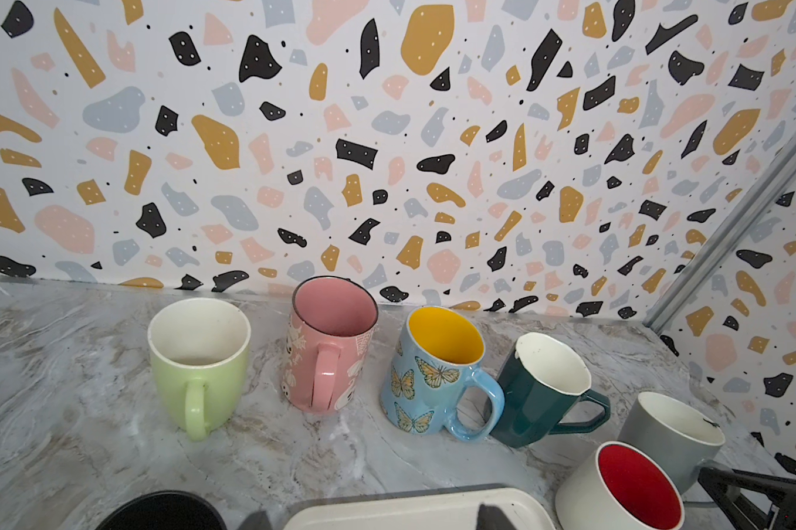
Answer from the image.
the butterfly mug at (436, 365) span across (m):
0.11
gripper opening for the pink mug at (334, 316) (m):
0.08
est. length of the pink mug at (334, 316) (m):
0.14
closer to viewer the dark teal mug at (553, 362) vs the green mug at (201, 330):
green mug
